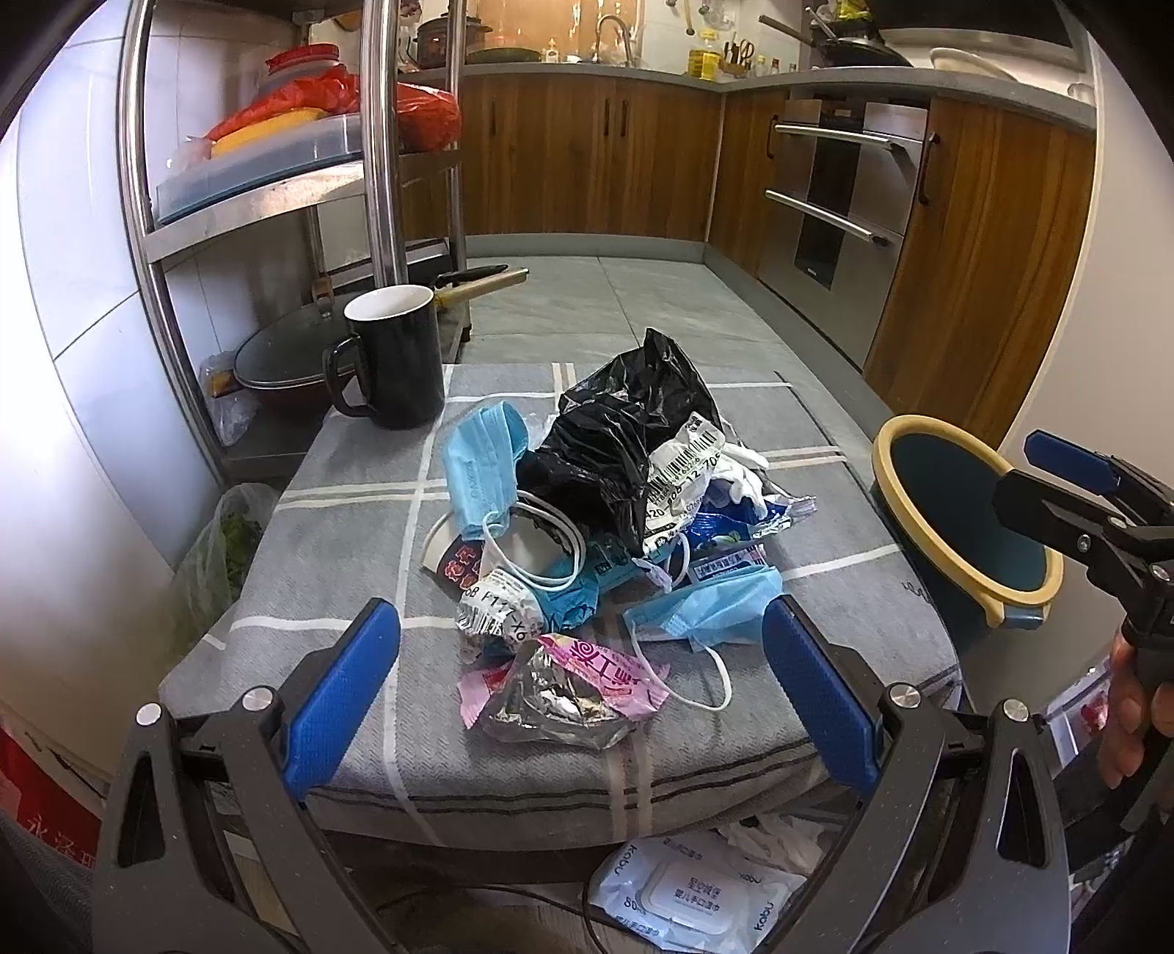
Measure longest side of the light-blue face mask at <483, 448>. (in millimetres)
80

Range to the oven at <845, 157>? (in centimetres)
69.0

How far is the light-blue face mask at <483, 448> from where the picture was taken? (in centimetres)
26.3

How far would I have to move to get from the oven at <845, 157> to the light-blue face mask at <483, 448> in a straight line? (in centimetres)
105.8

